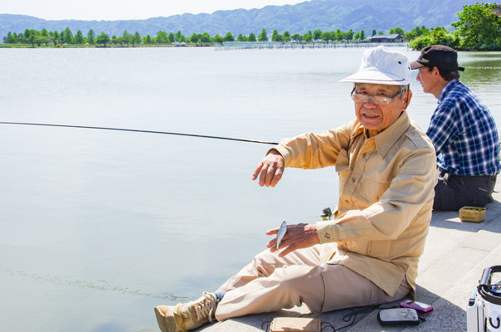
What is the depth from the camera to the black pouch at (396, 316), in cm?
289.3
